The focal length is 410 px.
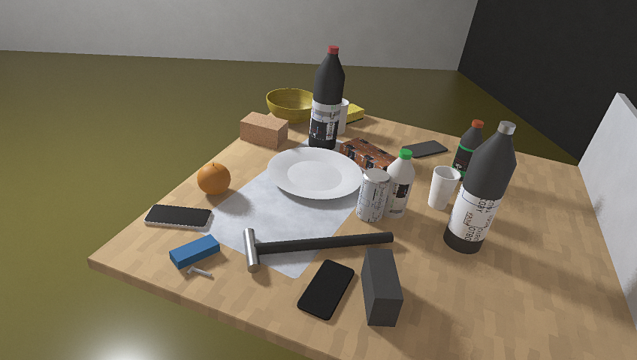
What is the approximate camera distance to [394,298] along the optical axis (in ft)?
2.322

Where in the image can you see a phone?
(426, 148)

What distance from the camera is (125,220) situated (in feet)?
6.842

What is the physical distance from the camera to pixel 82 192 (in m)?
2.242

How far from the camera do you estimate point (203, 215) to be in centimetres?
94.2

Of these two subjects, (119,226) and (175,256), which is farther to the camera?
(119,226)

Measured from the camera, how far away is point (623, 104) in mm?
1156

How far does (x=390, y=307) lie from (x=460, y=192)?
327 mm

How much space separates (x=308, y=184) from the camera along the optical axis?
109.9 centimetres

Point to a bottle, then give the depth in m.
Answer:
(468, 147), 1.145 m

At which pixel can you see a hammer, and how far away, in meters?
[304, 245], 0.875 meters

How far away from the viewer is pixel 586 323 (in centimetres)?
80.2

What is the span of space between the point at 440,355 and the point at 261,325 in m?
0.319

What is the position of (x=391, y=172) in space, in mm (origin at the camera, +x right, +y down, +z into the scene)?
(174, -19, 965)

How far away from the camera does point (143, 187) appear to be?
2338 mm

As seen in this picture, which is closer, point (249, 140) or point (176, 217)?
point (176, 217)

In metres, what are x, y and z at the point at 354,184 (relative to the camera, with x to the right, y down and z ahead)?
(0.099, 0.011, 1.105)

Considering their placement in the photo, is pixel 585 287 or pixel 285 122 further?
pixel 285 122

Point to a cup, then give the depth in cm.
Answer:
(442, 186), 102.4 cm

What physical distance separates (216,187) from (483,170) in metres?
0.606

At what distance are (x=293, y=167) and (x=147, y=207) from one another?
1.346 m
